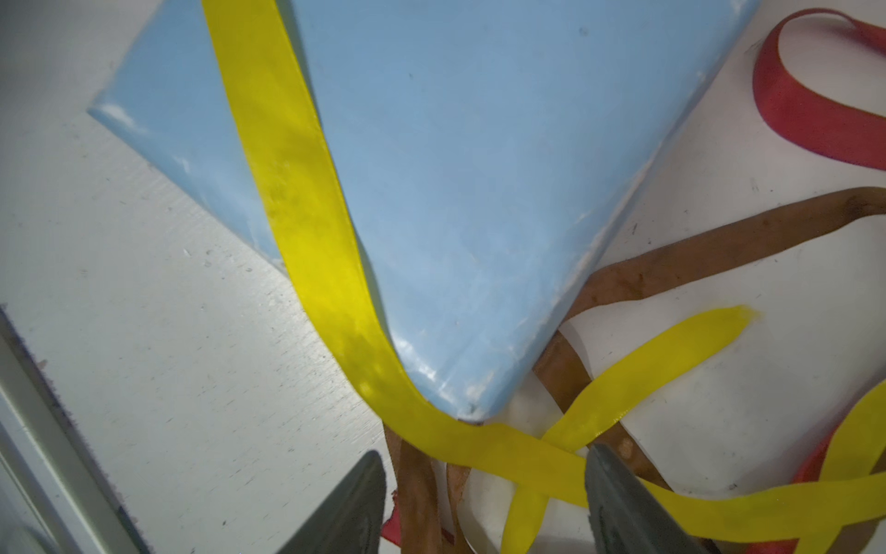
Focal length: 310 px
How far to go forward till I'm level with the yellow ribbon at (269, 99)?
About 0.037 metres
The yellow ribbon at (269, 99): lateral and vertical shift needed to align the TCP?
0.054 metres to the left, 0.092 metres up
